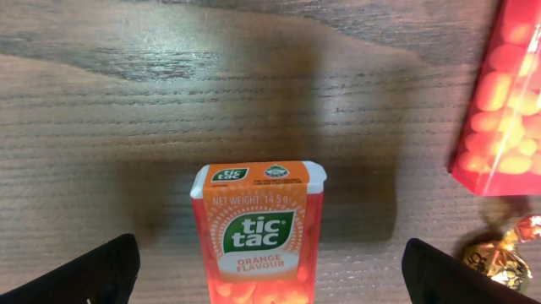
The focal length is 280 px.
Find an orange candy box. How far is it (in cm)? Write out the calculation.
Location: (496, 167)
Opposite edges: (496, 24), (496, 195)
Apparent size = 195 - 24 = 171 px
Physical size: about 5.1 cm
Depth = focal length * physical size / apparent size = 280 * 5.1 / 171 = 8.4 cm
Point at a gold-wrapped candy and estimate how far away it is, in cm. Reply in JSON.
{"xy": [493, 257], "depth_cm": 10.5}
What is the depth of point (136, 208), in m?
0.09
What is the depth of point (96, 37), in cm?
7.1
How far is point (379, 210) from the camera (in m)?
0.10
